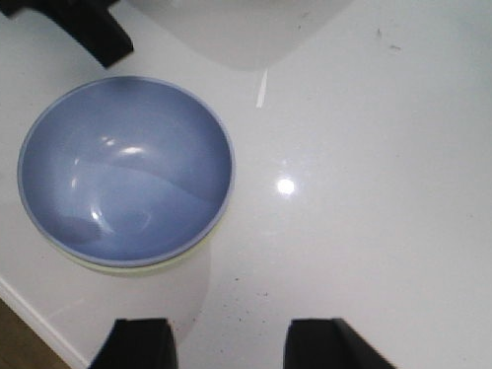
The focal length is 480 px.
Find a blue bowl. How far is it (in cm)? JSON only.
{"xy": [126, 162], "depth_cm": 36.8}
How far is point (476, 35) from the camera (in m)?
0.487
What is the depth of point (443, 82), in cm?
45.5
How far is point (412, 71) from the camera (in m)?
0.460
